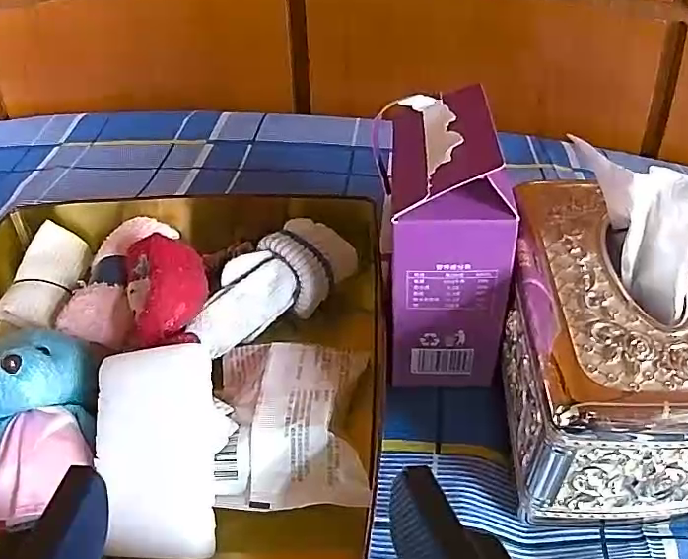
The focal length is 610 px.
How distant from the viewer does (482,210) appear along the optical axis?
10.58 inches

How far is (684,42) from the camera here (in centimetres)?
51.2

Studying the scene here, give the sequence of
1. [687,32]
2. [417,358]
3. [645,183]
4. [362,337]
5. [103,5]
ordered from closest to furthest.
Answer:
[645,183]
[417,358]
[362,337]
[687,32]
[103,5]

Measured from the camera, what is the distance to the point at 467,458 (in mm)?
305

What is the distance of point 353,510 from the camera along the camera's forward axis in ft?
0.912

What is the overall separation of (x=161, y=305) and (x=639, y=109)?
52.0 cm

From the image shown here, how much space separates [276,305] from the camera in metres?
0.359

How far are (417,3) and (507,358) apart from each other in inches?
14.96

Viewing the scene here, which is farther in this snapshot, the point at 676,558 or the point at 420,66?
the point at 420,66

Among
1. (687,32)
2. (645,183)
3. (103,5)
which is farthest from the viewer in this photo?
(103,5)

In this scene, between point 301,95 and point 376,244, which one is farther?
point 301,95

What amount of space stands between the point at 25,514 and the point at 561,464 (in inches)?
9.62

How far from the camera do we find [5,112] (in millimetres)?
662

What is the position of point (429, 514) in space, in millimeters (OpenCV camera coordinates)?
(16, 40, 98)

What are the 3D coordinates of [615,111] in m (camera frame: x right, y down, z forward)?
(0.289, -0.175, 0.575)

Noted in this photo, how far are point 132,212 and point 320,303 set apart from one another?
0.152 meters

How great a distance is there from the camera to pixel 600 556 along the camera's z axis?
0.845 feet

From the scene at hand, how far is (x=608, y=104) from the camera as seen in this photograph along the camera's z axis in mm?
571

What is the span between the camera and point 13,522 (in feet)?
0.801

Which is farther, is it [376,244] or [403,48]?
[403,48]

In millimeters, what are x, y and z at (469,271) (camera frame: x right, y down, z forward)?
(60, -4, 287)

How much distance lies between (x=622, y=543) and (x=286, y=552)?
0.557 feet

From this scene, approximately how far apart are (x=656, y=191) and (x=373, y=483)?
0.598 ft
